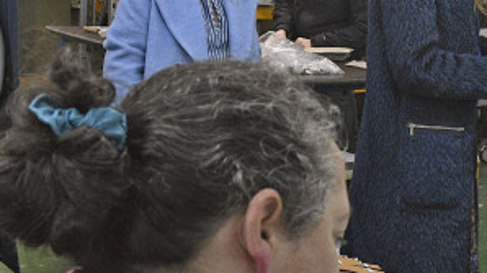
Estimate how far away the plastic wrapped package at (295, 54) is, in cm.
392.4
